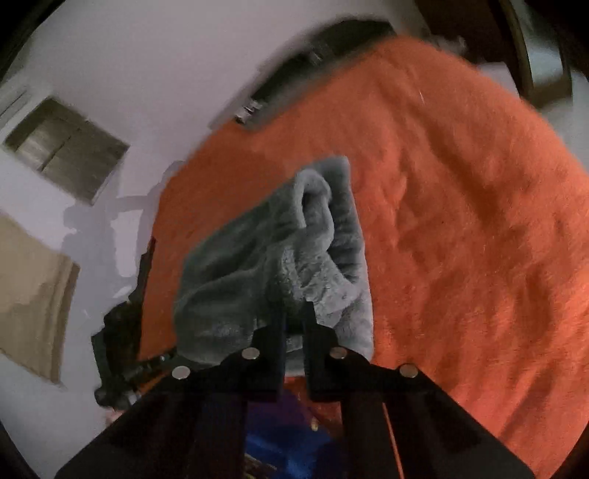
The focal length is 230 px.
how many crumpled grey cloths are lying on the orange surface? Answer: there is one crumpled grey cloth.
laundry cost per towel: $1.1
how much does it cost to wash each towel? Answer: $1.1 per towel
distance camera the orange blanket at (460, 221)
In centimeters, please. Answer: roughly 19.1 cm
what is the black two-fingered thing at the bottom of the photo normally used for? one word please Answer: gripping
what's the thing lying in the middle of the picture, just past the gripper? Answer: a crumpled grey cloth
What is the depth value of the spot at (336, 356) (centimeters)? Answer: roughly 8.0 cm
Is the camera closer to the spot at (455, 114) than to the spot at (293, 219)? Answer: no
